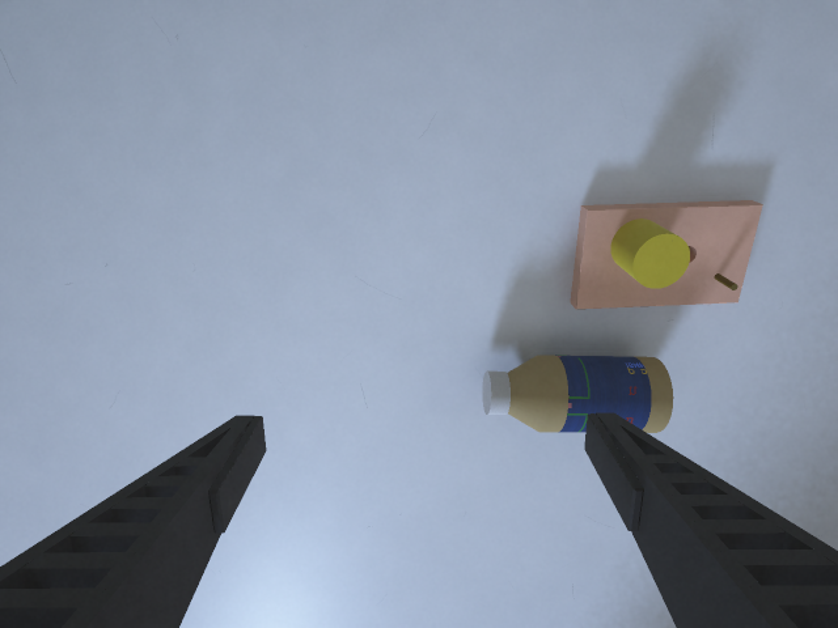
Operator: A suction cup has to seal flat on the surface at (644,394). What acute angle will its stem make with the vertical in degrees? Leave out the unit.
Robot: 33
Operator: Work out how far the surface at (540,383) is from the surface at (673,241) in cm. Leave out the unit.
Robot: 11.9
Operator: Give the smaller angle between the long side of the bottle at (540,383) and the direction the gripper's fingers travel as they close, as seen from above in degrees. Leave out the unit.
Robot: 4
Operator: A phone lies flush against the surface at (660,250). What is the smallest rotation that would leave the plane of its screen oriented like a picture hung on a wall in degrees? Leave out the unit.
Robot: 90
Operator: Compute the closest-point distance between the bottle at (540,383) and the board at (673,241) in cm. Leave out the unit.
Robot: 3.3
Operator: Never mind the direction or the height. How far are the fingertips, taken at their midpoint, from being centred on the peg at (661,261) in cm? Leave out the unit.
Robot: 15.5
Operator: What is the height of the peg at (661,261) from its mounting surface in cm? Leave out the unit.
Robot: 3.4
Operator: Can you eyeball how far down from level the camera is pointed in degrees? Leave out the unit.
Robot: 65
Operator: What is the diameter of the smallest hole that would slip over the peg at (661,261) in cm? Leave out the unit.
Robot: 3.4
